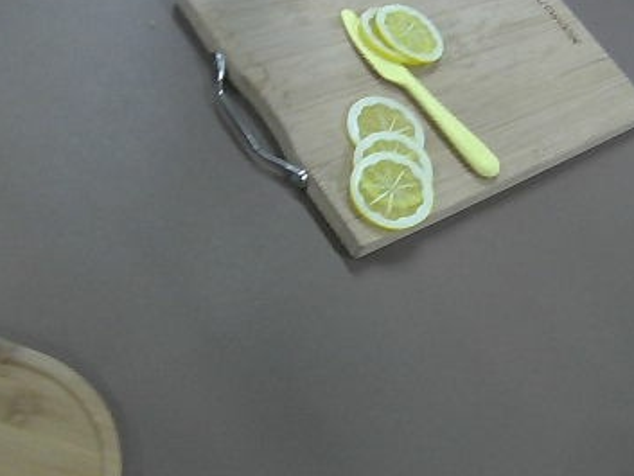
Query: So how far is the spot at pixel [76, 397] from the spot at pixel [392, 92]? In mm, please.
Result: roughly 312 mm
Query: dist the spot at pixel [334, 383] to the spot at pixel [390, 35]? In mm, please.
Result: roughly 299 mm
Query: What's the straight distance from the spot at pixel [40, 117] over to the spot at pixel [306, 464]? In mm, please.
Result: roughly 254 mm
Query: Guess how far the spot at pixel [390, 35] is from the lens. In mm, please.
Result: roughly 639 mm
Query: What's the z-distance of the spot at pixel [334, 383] from the camera? In mm, please.
Result: roughly 461 mm
Query: Compared with the spot at pixel [392, 92], is the spot at pixel [40, 117] closer to the camera? (yes/no)
Result: yes
